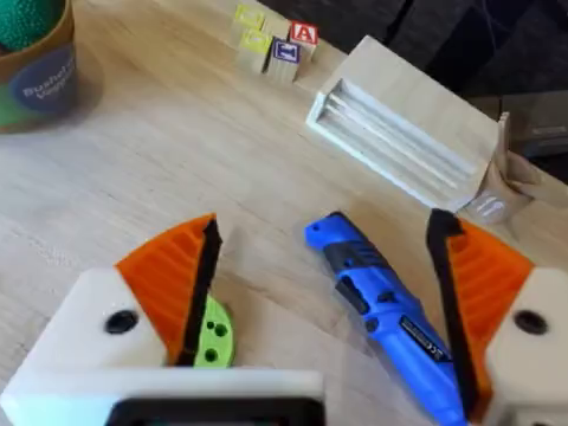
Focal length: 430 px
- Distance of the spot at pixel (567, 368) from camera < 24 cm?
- yes
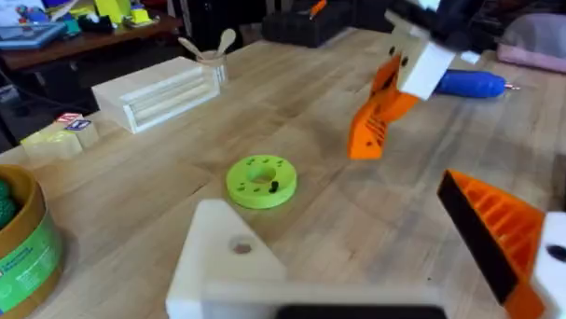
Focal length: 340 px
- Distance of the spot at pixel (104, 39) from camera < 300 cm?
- yes
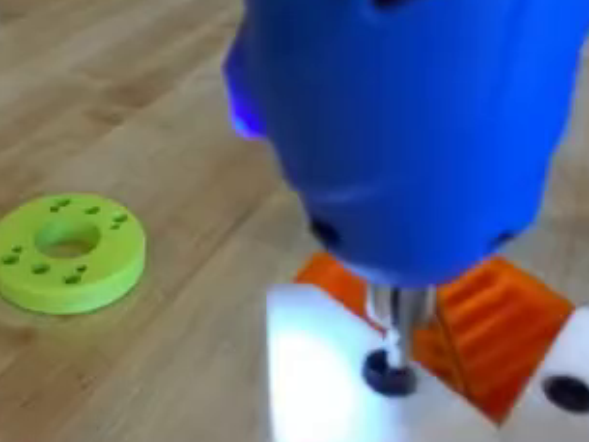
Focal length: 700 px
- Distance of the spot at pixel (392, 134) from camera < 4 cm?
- no
